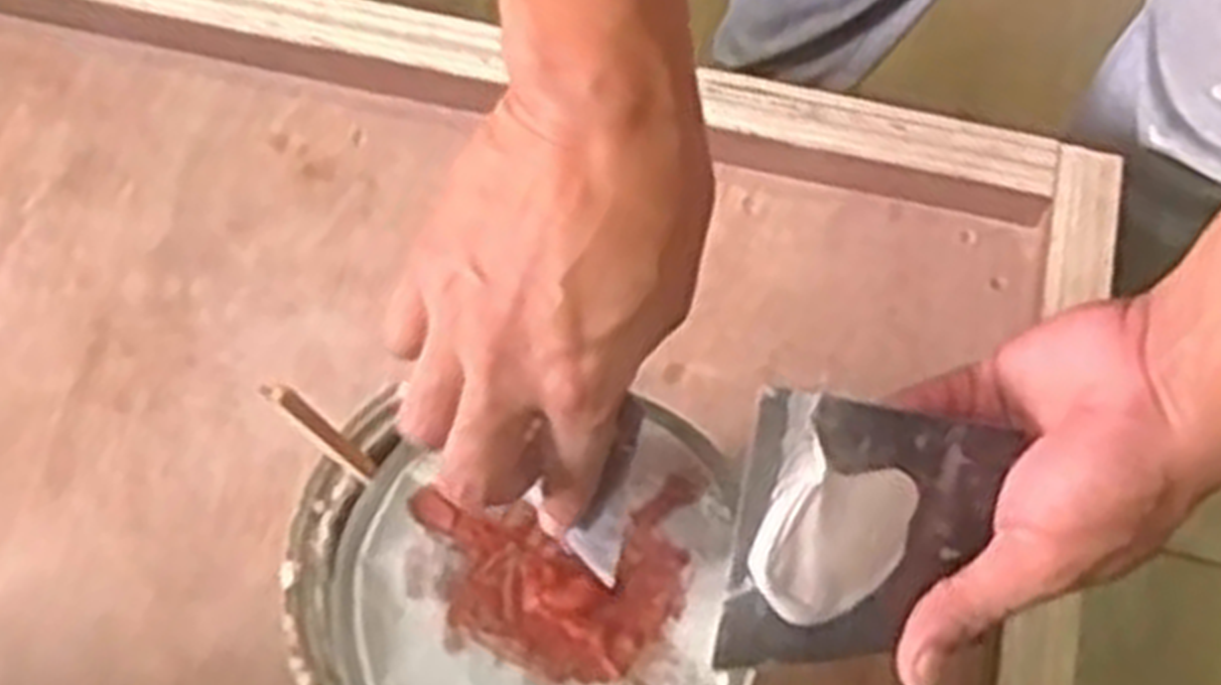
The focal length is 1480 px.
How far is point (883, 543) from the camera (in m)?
0.49
